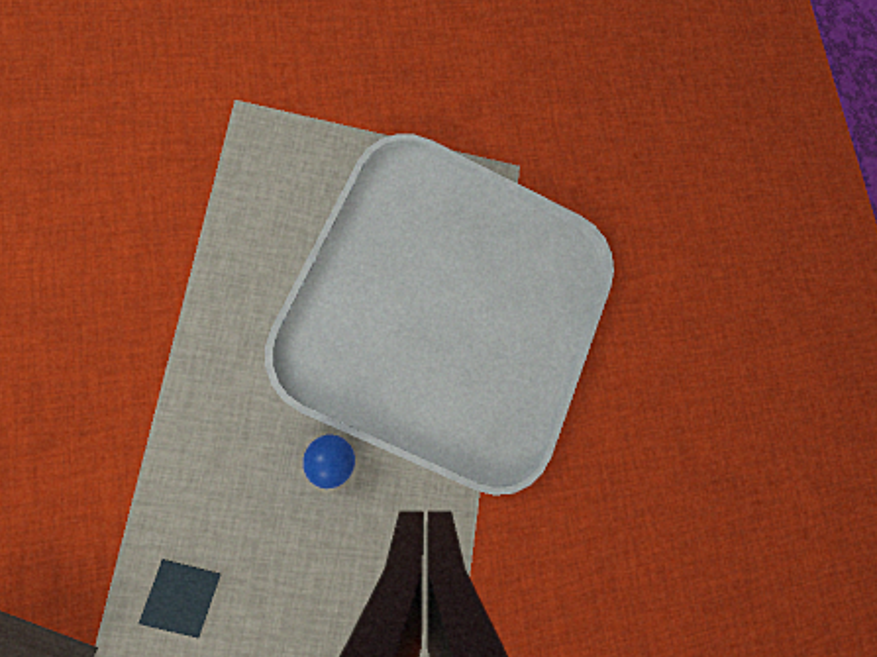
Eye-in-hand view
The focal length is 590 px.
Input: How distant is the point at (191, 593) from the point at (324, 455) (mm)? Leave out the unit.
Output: 149
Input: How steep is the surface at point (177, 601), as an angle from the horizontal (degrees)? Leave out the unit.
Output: 0
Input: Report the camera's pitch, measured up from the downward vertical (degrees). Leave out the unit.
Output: 14
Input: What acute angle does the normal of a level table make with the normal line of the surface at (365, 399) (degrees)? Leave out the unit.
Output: 0
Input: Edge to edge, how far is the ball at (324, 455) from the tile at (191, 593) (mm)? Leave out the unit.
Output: 99
